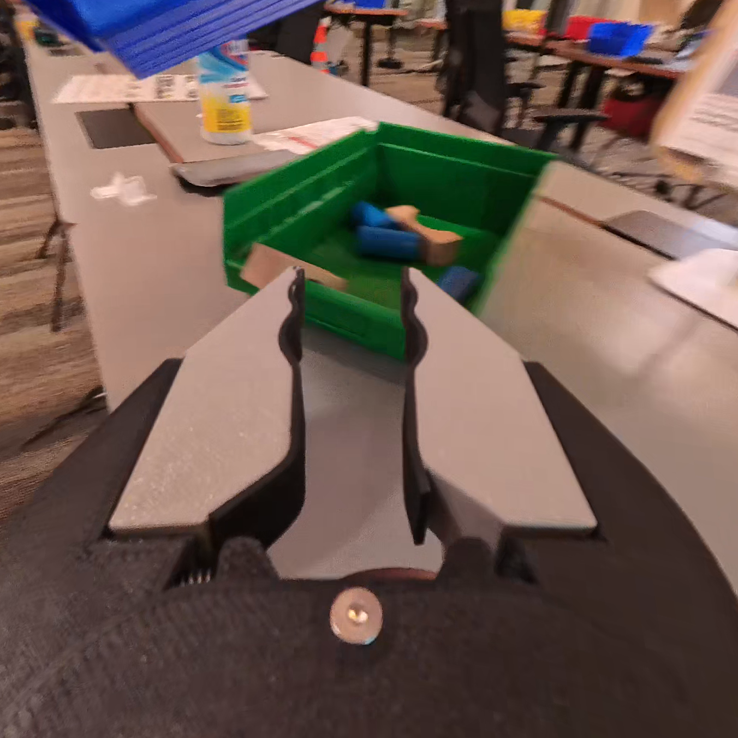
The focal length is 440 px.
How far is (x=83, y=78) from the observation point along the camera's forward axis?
0.982m

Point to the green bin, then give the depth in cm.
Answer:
(454, 144), 47.7 cm

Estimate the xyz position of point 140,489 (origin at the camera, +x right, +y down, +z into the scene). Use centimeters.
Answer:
(-3.5, 1.8, 6.9)

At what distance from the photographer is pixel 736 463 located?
310 millimetres

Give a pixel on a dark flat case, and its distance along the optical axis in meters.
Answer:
(222, 170), 0.581 meters

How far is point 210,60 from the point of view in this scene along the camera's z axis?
0.605m

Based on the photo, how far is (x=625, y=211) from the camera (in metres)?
0.608

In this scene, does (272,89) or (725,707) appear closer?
(725,707)

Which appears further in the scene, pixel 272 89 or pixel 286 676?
pixel 272 89

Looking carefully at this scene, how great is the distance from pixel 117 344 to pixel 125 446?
12.26 inches

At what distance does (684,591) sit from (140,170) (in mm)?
726

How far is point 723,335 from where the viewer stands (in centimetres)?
41.3

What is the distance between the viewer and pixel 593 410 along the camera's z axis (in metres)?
0.332

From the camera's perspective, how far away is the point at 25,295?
5.113 feet

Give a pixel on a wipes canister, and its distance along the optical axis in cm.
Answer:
(225, 95), 64.0 cm

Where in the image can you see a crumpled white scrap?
(123,186)

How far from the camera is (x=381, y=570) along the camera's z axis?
0.241m

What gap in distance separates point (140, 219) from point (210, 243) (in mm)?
108

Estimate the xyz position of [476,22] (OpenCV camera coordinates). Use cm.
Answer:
(36.3, -119.0, 136.4)

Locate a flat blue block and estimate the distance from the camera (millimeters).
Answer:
[460,279], 400 millimeters

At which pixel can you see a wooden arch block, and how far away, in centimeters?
(432,240), 42.9 centimeters
